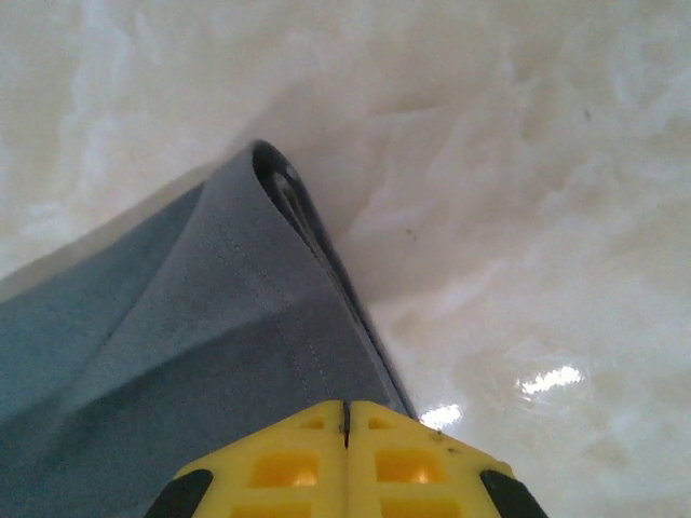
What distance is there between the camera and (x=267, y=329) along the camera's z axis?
14.3cm

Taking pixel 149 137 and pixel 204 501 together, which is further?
pixel 149 137

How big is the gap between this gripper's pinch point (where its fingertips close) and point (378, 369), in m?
0.049

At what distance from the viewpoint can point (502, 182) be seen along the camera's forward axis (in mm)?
129

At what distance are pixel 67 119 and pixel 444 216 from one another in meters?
0.131

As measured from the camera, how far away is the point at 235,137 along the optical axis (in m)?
0.137

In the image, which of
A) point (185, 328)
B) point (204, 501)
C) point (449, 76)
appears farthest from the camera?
point (185, 328)

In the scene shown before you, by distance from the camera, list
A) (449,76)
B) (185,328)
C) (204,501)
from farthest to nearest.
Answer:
(185,328)
(449,76)
(204,501)

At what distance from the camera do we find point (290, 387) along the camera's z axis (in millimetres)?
145

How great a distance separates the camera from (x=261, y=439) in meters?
0.073

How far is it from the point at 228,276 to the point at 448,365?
0.079 meters

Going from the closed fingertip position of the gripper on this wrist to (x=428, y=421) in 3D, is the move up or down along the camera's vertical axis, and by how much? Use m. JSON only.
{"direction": "down", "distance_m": 0.019}

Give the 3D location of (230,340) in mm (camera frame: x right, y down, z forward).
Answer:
(-40, 26, 146)

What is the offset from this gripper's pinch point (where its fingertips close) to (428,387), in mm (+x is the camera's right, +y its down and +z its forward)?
(27, 7, 50)

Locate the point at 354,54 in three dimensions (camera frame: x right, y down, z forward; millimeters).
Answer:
(3, -63, 128)

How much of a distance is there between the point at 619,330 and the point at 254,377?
4.71 inches

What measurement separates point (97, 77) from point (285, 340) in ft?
0.352

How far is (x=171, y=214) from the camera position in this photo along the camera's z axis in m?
0.144

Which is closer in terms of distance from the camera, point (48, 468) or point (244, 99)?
point (244, 99)

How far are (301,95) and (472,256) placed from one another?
0.073 m

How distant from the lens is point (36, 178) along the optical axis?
0.148 metres

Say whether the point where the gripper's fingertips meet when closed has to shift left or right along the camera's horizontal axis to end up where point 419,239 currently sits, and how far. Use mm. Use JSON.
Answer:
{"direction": "right", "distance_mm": 23}

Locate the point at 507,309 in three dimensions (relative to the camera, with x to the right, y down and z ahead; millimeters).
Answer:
(52, 15, 135)

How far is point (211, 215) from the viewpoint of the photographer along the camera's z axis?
0.454 ft

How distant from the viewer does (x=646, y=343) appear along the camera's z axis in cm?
13.1

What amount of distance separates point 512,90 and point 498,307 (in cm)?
6.6

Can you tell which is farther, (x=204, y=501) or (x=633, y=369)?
(x=633, y=369)
